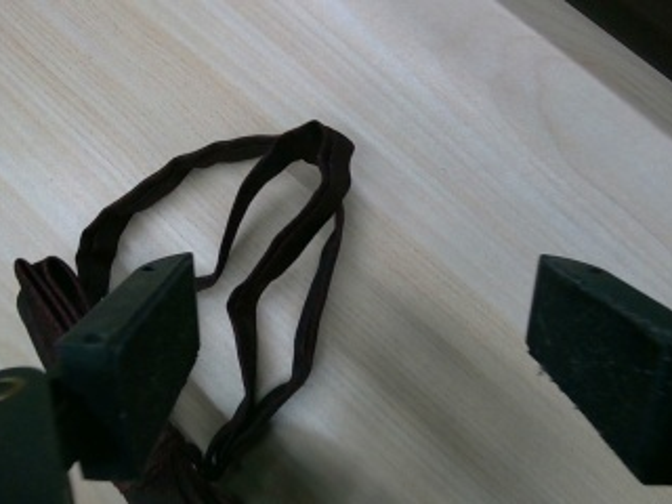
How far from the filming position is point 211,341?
0.15 meters

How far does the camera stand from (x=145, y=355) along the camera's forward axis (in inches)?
2.78

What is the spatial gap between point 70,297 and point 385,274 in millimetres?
96

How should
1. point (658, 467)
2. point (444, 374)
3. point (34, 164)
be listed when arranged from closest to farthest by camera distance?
point (658, 467), point (444, 374), point (34, 164)

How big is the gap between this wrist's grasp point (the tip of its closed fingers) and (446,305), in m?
0.04

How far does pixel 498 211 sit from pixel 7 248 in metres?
0.17

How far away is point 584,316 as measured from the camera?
0.267 ft

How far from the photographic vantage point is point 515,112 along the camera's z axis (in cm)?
14.7

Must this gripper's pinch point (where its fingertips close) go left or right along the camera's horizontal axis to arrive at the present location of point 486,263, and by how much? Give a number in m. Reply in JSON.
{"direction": "right", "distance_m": 0.041}

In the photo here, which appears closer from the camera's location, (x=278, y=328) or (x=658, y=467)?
(x=658, y=467)

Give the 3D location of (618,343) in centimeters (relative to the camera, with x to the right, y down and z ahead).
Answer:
(4.5, 1.5, 7.4)

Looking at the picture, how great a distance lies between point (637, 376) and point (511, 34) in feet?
0.39

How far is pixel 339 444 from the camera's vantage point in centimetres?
14.5

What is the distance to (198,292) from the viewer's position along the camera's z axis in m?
0.15

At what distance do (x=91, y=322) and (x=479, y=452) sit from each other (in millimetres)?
120

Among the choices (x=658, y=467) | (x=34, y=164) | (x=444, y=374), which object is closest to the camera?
(x=658, y=467)

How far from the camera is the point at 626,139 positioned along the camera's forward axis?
14.2cm

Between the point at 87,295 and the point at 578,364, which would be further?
the point at 87,295

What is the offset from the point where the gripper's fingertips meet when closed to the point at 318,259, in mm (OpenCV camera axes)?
(-11, -4, 37)

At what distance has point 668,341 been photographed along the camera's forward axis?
0.07m

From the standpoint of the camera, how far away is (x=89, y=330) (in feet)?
0.21

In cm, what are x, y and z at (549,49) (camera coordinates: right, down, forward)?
(6.8, -6.5, 14.7)

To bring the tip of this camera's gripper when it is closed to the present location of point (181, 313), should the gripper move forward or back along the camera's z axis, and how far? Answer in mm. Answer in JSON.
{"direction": "back", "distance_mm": 28}

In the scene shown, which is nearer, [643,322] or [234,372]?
[643,322]

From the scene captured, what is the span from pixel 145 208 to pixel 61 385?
10.6 centimetres

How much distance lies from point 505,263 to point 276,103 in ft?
0.30

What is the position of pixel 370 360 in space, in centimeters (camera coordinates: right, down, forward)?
(1.1, 3.4, 14.6)
